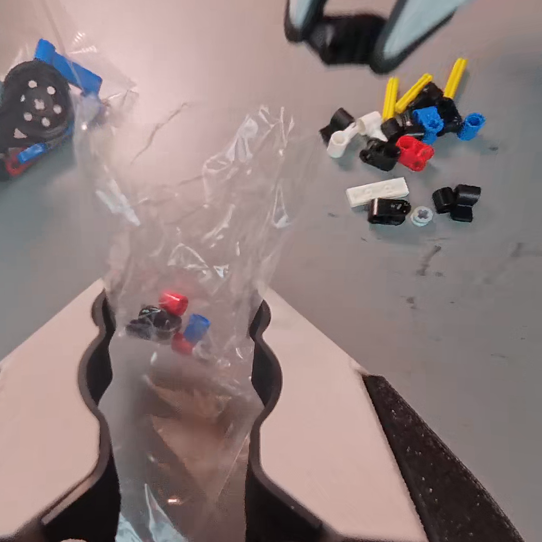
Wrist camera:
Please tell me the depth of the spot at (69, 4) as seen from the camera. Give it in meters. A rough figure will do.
Approx. 0.23m
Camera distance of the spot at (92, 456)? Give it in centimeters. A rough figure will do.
Approx. 7cm
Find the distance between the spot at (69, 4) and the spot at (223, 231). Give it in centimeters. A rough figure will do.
Approx. 17cm
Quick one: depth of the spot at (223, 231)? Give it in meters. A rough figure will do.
Approx. 0.18m
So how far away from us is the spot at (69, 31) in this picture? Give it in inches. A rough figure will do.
Approx. 9in
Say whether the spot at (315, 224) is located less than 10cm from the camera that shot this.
No
